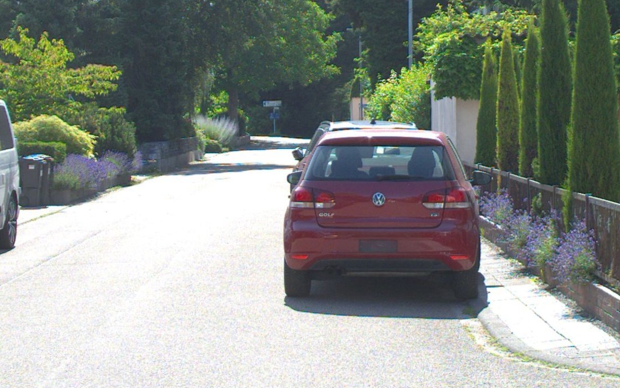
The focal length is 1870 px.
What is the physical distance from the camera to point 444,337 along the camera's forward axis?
1388cm

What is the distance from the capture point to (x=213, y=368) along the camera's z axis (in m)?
11.9

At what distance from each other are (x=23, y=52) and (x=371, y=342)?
4452 centimetres

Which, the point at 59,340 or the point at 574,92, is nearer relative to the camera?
the point at 59,340

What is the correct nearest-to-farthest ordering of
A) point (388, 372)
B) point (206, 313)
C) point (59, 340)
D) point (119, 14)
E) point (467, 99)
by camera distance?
1. point (388, 372)
2. point (59, 340)
3. point (206, 313)
4. point (467, 99)
5. point (119, 14)

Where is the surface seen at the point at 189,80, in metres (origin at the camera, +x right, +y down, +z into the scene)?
(-3.99, -3.73, 61.91)

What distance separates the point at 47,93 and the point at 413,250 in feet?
108

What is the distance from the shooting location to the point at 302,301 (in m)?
16.4

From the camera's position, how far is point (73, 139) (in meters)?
37.2

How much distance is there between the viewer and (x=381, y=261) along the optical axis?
52.5 ft

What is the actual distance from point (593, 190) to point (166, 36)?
47.1 meters

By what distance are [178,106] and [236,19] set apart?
21.0ft

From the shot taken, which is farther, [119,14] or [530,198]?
[119,14]

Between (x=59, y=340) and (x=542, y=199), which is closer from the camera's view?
(x=59, y=340)

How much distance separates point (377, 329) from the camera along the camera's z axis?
14.3 m

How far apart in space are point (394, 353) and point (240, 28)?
180 feet

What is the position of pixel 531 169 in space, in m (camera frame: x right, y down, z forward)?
(2.61, -0.29, 22.15)

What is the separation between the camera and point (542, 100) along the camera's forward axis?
2012 cm

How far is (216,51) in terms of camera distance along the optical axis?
221 ft

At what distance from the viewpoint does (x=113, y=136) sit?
46.4 m

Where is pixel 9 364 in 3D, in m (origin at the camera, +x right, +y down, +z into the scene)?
(-1.96, 1.10, 12.24)

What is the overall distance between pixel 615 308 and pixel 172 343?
337 cm

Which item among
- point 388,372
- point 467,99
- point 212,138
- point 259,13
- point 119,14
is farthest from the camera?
point 212,138
